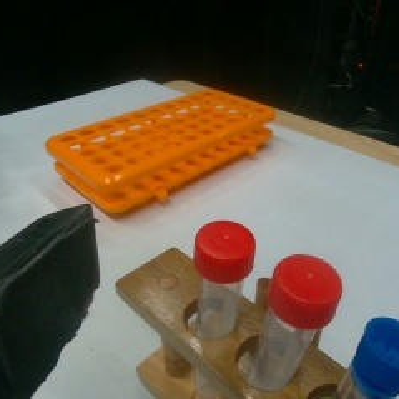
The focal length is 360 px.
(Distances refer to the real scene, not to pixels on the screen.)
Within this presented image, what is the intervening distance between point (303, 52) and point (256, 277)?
143.6 cm

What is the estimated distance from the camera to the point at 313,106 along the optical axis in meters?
1.65

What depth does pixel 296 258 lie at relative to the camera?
0.11 m

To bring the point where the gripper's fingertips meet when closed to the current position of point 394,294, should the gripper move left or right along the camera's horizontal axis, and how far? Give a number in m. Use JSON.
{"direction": "right", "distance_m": 0.126}

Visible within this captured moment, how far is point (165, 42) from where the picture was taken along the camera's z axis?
1.59 meters

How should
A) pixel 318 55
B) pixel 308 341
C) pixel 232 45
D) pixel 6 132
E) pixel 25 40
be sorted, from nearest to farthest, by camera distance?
1. pixel 308 341
2. pixel 6 132
3. pixel 25 40
4. pixel 318 55
5. pixel 232 45

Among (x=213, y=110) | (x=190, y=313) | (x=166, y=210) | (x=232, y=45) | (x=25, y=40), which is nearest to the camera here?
(x=190, y=313)

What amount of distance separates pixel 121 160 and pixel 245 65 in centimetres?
146.9

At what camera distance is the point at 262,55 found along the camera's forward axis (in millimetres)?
1592

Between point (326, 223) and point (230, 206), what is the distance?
0.309ft

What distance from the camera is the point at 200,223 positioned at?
0.34 metres

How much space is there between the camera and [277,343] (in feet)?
0.36

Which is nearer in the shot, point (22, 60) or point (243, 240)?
point (243, 240)

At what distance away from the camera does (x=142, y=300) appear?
159 mm

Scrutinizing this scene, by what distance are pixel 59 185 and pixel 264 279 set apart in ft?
0.97

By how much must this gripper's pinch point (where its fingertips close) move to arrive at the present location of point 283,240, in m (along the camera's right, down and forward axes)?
(0.054, 0.030, 0.203)

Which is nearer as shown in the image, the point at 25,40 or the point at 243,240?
the point at 243,240

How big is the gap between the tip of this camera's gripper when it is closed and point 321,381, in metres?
0.06

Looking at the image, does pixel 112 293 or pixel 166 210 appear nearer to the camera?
pixel 112 293

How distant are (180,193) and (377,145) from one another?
0.31m

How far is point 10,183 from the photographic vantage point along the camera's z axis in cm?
41.5

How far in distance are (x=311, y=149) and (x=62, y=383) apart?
368mm

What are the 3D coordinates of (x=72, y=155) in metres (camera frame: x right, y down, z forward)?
(-0.120, -0.042, 0.357)

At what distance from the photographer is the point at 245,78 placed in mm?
1701

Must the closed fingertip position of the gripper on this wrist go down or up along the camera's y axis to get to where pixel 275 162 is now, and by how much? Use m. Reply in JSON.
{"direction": "up", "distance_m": 0.052}

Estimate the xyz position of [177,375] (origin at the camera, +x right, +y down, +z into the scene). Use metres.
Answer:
(-0.012, 0.095, 0.198)

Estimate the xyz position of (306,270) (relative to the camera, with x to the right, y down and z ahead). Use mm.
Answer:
(32, 21, 105)
